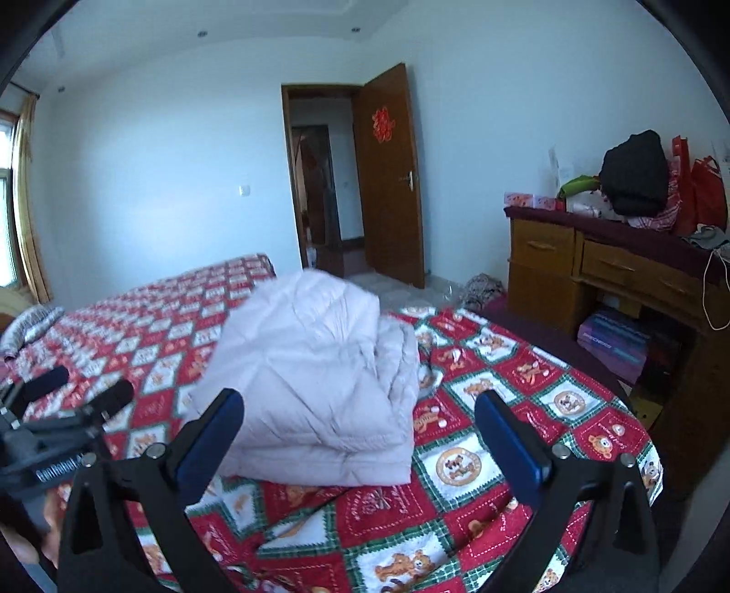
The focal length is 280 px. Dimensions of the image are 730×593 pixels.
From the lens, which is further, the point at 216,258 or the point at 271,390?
the point at 216,258

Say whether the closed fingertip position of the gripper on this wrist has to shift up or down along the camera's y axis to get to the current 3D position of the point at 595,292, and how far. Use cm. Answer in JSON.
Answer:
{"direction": "up", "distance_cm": 11.1}

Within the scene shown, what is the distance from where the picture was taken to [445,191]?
1.895m

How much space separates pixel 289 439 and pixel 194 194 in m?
2.510

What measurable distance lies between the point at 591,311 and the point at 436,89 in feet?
6.174

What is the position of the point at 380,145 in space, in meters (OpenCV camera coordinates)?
(0.210, -1.535, 2.258)

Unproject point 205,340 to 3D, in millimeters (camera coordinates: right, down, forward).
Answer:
(-358, 70, 591)

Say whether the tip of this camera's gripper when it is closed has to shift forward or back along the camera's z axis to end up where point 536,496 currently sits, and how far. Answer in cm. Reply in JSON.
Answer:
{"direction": "back", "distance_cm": 7.3}

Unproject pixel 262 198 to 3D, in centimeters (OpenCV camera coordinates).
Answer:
(-86.7, -102.7, 229.3)

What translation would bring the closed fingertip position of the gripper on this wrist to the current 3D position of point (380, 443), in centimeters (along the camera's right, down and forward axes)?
(1.8, 7.5, 8.9)

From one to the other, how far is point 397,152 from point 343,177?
227.4 centimetres

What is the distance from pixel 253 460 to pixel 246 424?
5.1 centimetres

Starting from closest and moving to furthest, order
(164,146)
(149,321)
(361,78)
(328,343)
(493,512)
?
(493,512)
(328,343)
(149,321)
(164,146)
(361,78)

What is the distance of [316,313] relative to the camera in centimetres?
36.3

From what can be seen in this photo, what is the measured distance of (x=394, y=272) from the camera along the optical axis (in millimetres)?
2687

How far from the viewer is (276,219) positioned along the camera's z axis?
2.417 meters

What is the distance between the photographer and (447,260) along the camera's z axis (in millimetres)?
2105

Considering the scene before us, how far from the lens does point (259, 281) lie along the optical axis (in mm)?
995

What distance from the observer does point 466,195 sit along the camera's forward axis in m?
1.725

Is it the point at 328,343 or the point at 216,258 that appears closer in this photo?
the point at 328,343

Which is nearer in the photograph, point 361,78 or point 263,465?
point 263,465

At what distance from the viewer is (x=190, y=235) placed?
208.6cm

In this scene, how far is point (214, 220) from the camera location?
2.154 meters

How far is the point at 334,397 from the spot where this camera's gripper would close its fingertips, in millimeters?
108

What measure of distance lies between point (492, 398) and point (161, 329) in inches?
33.80

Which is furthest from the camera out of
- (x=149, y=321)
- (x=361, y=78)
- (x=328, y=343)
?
(x=361, y=78)

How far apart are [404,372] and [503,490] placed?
17.5cm
